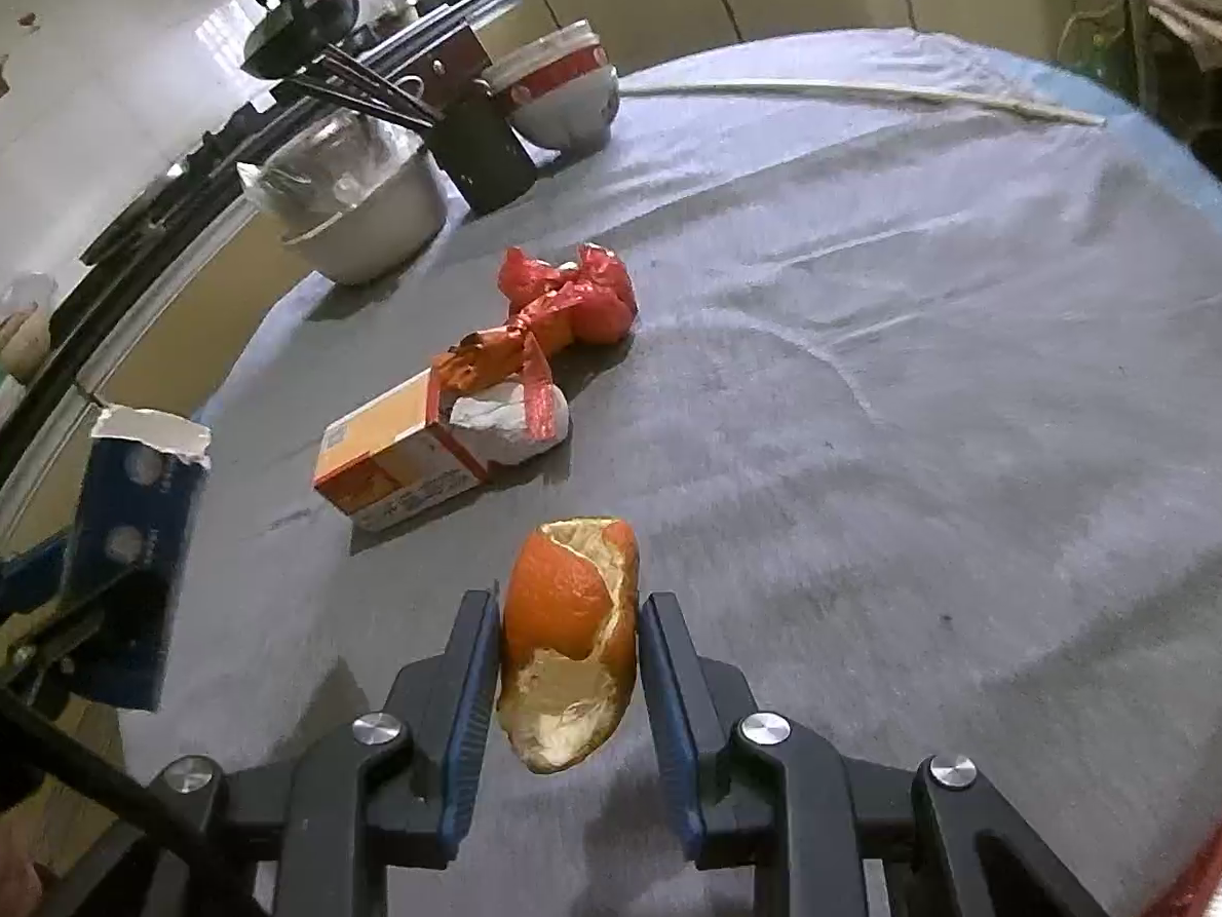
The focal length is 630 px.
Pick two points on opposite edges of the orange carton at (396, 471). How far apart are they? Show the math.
Actual size ≈ 6.3 cm
Edges: (360, 406), (419, 511)
Size in the image = sqrt((419 - 360)^2 + (511 - 406)^2) = 120 px
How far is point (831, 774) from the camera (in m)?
0.067
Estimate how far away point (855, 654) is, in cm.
17.5
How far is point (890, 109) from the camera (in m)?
0.368
